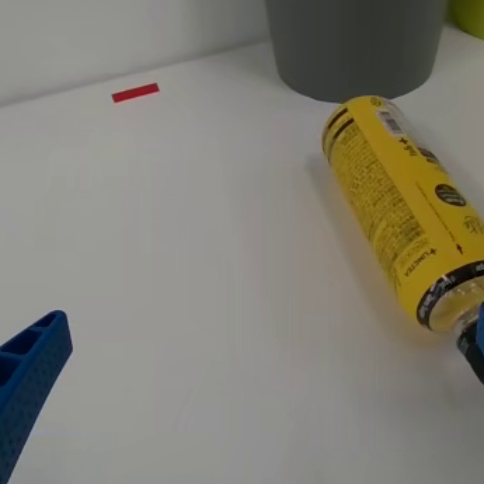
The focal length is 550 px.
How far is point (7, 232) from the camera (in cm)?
40.7
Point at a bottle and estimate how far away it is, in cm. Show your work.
Location: (441, 261)
Endpoints: (382, 267), (468, 203)
Span in the image = √((468 − 382)² + (267 − 203)²) = 107 px
Actual span ≈ 5.9 cm
Depth = focal length × actual span / span in the image = 550 × 5.9 / 107 = 30.3 cm
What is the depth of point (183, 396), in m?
0.291
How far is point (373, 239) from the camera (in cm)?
32.1
